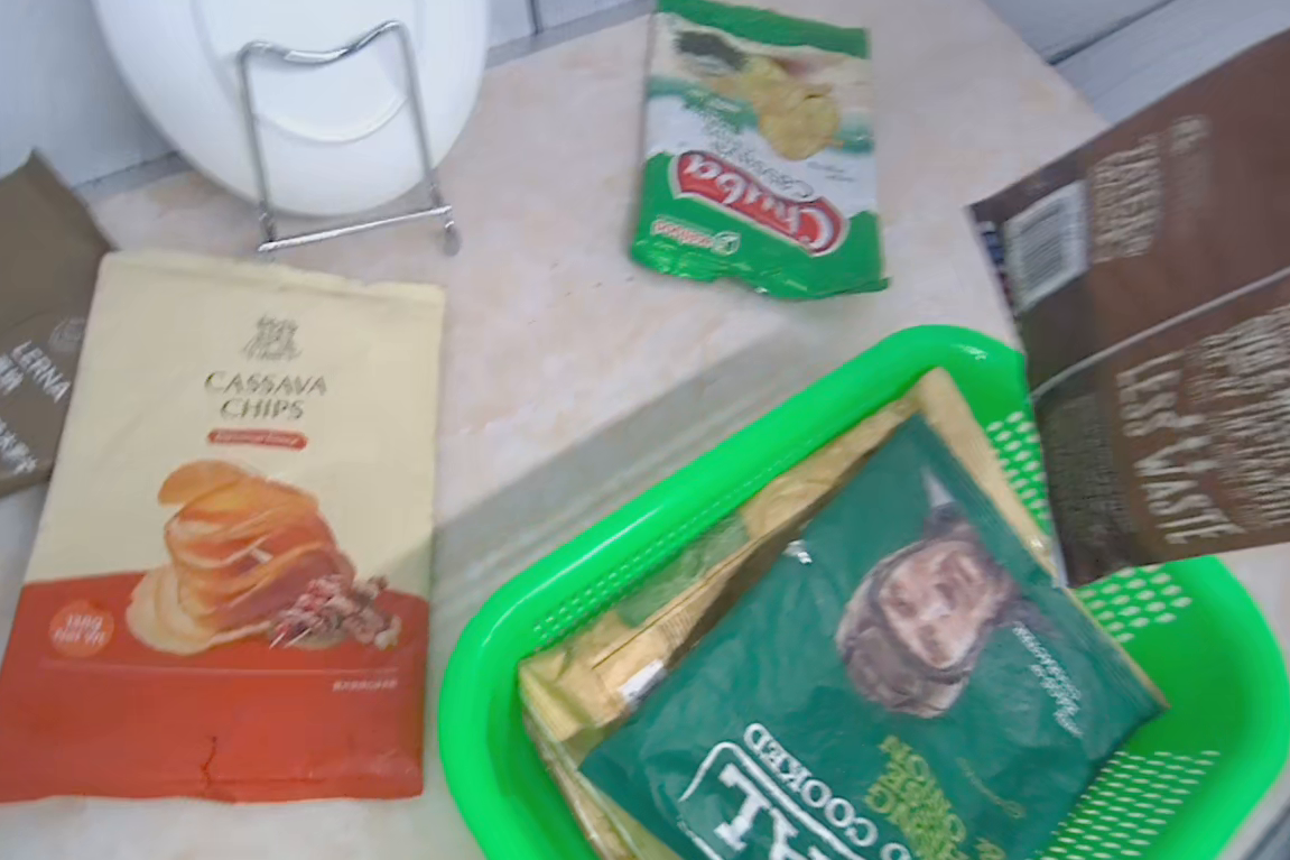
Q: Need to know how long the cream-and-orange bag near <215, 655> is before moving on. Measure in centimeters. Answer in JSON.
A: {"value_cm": 27.6}
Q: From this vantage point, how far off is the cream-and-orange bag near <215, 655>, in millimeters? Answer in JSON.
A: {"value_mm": 362}
